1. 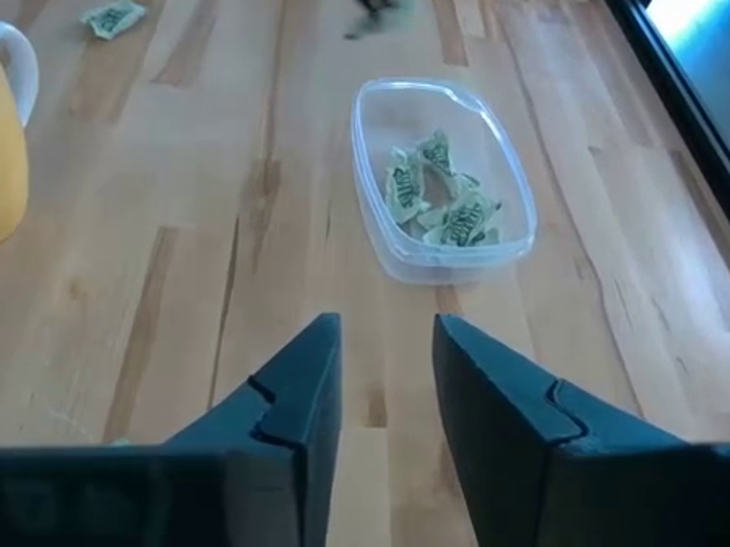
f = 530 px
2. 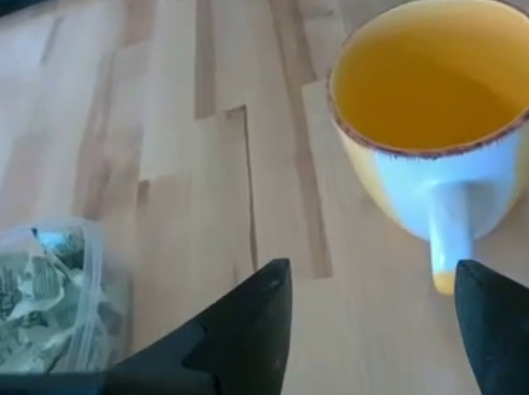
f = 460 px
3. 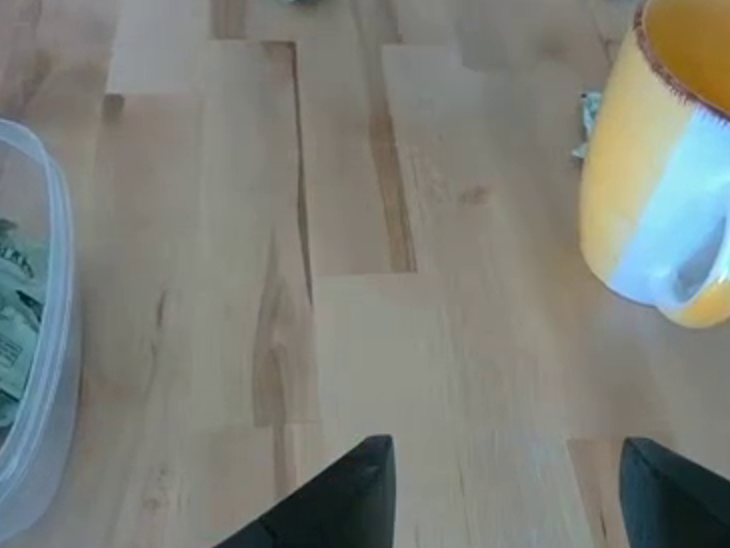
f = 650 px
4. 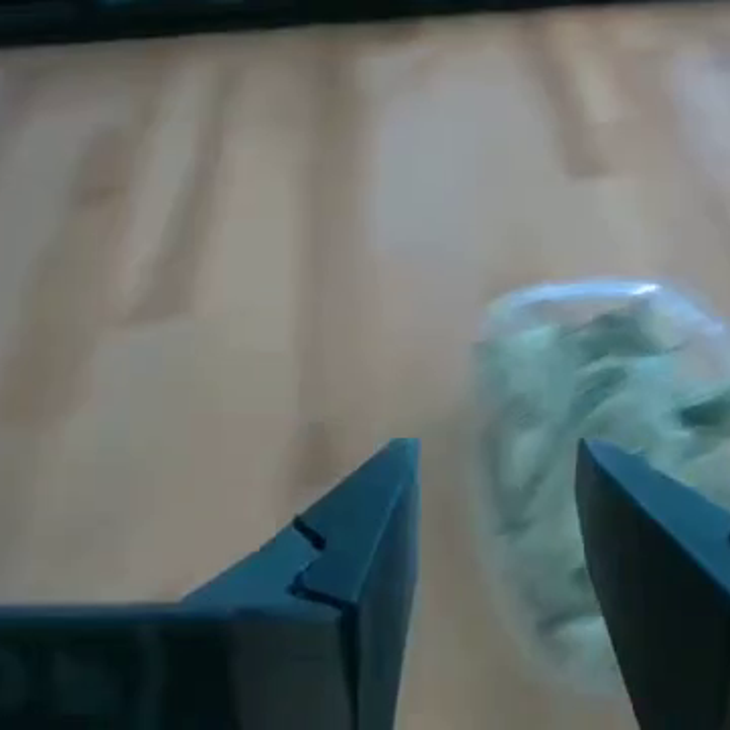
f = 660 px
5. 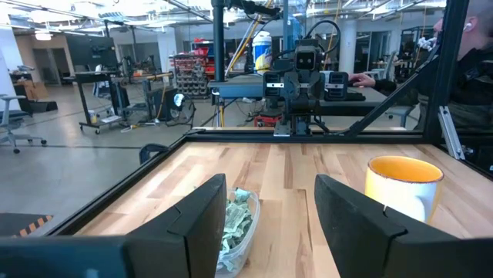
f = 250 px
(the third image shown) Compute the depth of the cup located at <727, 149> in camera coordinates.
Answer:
7.5 inches.
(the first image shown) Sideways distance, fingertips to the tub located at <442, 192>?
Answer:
Right by 2.0 inches.
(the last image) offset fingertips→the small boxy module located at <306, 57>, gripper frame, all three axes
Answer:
Right by 4.1 inches, up by 1.7 inches and forward by 17.0 inches.
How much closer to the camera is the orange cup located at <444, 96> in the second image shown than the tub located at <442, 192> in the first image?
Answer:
5.3 inches.
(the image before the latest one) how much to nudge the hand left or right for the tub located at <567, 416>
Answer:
Right by 1.1 inches.
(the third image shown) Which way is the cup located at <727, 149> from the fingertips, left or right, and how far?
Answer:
Right by 2.8 inches.
